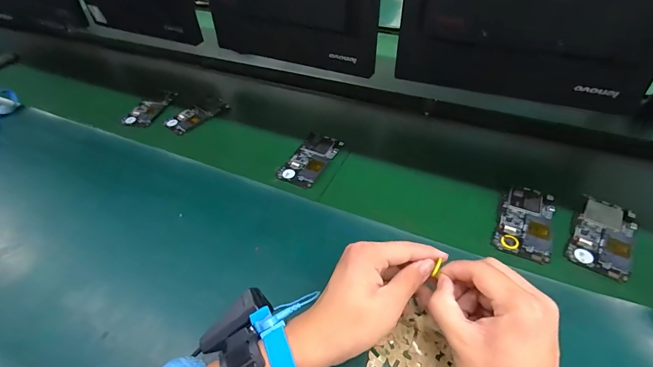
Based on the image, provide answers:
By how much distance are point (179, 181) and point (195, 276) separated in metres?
0.163

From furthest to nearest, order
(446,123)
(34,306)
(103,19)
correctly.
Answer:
1. (103,19)
2. (446,123)
3. (34,306)

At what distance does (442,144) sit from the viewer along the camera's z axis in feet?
2.288

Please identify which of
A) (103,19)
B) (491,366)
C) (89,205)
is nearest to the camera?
(491,366)

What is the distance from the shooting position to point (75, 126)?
582 millimetres

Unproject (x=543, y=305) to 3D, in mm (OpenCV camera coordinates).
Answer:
(157, 88, 247)

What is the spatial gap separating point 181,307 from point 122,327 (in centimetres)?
6.4

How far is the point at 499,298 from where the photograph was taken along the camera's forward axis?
26.3cm

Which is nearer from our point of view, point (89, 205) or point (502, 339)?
point (502, 339)

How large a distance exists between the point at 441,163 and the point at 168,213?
0.515 meters

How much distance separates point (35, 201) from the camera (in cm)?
51.1

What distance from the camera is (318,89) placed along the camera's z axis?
76.6 centimetres

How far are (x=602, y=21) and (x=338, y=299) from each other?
0.511 meters

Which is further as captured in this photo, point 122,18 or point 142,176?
point 122,18

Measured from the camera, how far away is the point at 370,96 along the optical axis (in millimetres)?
744

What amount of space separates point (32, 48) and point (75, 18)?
15.4 cm

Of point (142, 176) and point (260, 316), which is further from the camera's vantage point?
point (142, 176)

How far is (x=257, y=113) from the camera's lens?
0.760 metres

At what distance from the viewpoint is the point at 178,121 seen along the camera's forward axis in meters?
0.681

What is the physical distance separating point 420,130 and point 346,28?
9.77 inches

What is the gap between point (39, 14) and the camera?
957mm

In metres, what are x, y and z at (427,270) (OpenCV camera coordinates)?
(0.095, 0.083, 0.324)

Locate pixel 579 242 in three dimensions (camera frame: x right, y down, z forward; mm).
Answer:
(323, 76, 435)
